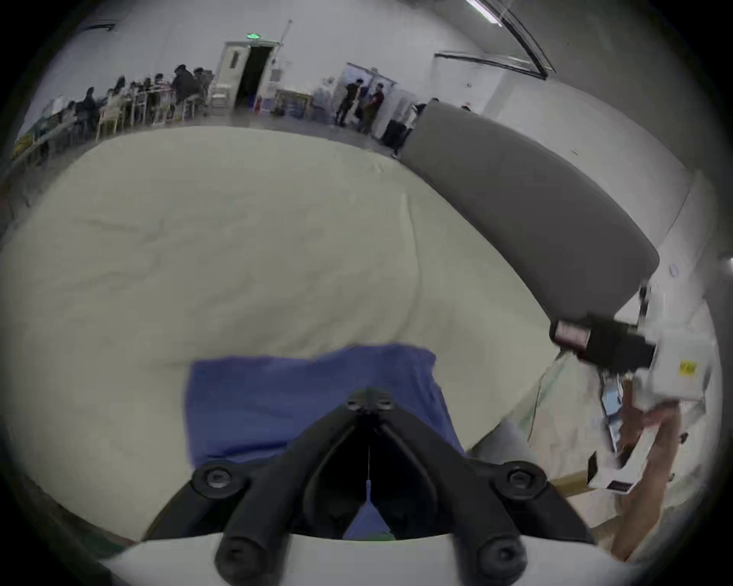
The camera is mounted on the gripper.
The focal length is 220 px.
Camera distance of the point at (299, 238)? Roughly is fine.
Approximately 37 cm.

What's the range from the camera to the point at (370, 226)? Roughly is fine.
Approximately 50 cm.

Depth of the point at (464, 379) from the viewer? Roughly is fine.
Approximately 31 cm.

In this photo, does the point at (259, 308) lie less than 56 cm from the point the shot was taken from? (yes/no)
Yes.

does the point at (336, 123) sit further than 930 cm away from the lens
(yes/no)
No.

